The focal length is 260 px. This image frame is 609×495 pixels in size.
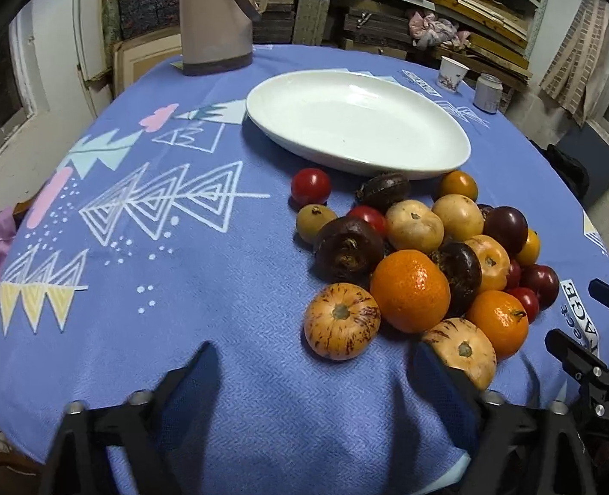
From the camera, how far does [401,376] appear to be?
0.128 meters

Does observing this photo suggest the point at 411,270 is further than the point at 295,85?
No

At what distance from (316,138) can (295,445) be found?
0.260 metres

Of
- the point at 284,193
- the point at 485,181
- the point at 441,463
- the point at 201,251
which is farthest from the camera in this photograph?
the point at 485,181

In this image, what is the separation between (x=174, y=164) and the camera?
232mm

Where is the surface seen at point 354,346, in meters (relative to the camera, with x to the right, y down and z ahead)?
(0.023, 0.047, 0.117)

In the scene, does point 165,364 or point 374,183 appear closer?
point 165,364

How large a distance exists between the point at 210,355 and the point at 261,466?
0.209 ft

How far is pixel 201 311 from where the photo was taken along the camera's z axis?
0.147 meters

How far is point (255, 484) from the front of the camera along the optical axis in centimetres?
9.0

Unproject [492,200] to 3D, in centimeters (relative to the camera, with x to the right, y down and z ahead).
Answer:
(21.2, -5.9, 24.2)

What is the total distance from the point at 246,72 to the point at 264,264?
447mm

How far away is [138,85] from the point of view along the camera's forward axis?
400 mm

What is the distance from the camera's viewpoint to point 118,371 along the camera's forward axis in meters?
0.116

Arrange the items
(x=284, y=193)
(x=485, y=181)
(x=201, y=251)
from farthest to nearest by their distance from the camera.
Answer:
(x=485, y=181)
(x=284, y=193)
(x=201, y=251)

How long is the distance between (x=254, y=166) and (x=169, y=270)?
122 mm

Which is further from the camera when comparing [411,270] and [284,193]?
[284,193]

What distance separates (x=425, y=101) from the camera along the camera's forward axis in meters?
0.308

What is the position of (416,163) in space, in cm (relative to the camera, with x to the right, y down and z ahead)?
(11.5, -8.9, 24.7)

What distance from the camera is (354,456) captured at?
0.324 ft

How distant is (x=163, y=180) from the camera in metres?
0.217

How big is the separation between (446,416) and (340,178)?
20.2 cm

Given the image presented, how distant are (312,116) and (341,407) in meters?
0.294
